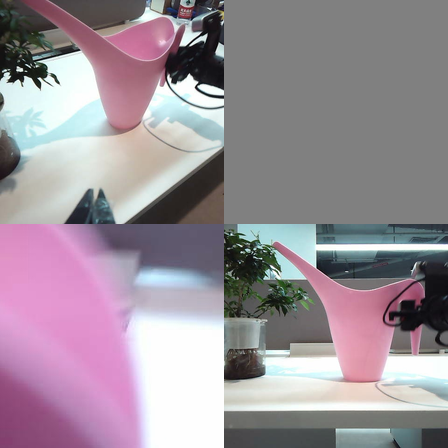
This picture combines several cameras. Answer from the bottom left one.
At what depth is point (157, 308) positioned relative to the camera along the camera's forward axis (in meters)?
0.513

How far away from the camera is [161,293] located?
55.3 centimetres

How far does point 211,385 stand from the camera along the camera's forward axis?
0.376m

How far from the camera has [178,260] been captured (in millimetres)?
545

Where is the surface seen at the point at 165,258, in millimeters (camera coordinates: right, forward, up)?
(67, 544, 97)

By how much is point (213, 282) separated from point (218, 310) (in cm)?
9.1

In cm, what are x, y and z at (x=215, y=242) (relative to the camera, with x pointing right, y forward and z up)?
(12.4, 52.6, 11.2)

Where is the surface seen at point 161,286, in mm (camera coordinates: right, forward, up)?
(65, 572, 64)

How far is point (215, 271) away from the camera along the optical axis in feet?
1.796

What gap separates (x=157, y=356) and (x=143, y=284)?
0.612 feet

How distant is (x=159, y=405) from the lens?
350 millimetres

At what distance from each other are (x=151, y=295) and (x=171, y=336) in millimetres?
106

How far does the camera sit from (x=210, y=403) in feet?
1.160

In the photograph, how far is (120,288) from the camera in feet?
1.789

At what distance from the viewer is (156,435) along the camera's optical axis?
317mm
